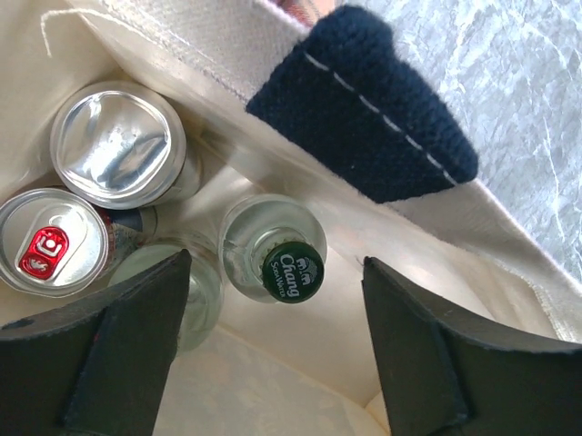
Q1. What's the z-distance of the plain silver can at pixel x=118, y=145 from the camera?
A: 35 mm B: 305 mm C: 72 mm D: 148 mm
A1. D: 148 mm

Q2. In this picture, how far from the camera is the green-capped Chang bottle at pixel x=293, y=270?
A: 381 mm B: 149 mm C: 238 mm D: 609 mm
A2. B: 149 mm

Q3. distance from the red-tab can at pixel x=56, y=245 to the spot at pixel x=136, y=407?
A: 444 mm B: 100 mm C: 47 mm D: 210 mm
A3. B: 100 mm

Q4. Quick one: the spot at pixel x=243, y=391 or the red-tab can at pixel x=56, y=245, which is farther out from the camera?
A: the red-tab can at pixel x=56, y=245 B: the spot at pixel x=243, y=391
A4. B: the spot at pixel x=243, y=391

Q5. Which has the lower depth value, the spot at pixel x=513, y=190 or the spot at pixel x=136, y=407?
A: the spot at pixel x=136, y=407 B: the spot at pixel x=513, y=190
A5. A: the spot at pixel x=136, y=407

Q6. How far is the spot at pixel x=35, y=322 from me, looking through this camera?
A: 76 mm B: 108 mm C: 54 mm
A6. A: 76 mm

